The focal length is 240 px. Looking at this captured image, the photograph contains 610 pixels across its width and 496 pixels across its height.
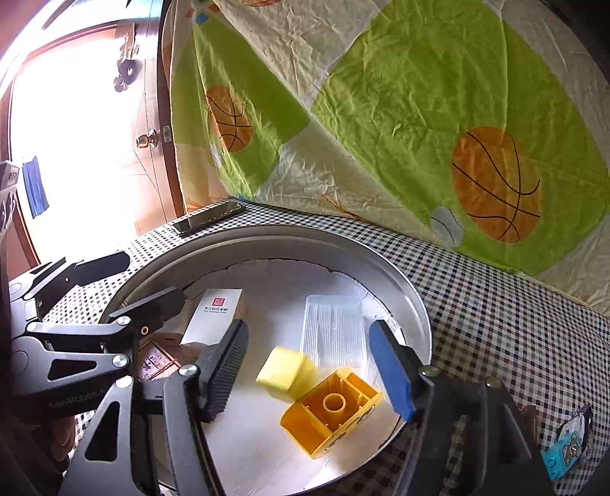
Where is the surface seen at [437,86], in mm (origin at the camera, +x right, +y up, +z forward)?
(166, 227, 201)

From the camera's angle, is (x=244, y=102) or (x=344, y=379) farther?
(x=244, y=102)

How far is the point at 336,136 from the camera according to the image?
1.117ft

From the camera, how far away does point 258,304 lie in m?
0.244

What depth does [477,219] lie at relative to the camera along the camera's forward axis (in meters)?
0.272

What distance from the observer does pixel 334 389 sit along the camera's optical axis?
0.414 feet

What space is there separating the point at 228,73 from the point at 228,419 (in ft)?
1.870

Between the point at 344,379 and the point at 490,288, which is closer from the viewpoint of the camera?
the point at 344,379

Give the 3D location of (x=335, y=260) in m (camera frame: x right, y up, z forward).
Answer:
(0.031, 0.003, 0.260)

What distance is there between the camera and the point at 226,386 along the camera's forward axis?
0.081 metres

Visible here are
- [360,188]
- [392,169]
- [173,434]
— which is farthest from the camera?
[360,188]

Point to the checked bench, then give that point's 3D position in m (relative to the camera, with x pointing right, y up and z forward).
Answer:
(496, 324), at (0.223, -0.073, 0.203)

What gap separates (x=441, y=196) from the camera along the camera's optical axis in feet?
0.963

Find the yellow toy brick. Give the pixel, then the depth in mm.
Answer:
[332, 412], 110 mm

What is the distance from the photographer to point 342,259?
25.4 centimetres

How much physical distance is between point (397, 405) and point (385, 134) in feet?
1.085

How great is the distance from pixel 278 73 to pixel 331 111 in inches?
5.42

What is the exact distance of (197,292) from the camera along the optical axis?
0.252 m

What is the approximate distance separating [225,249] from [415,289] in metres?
0.210
